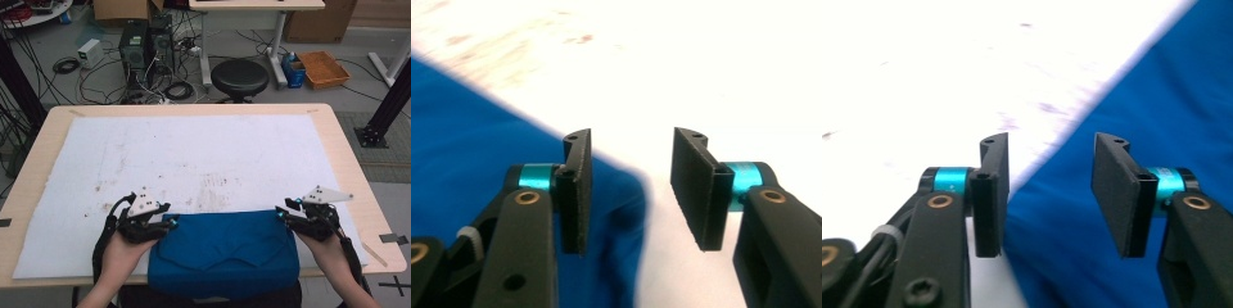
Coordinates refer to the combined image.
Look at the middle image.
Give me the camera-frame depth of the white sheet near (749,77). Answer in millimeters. It's roughly 215 millimeters from the lens.
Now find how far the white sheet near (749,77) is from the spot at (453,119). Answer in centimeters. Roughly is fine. Roughly 22 centimeters in a straight line.
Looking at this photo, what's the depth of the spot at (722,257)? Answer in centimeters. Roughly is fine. Roughly 14 centimeters.
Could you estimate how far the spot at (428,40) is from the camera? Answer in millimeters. Roughly 245 millimeters.
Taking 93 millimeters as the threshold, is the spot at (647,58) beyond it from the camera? yes
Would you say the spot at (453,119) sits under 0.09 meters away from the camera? no
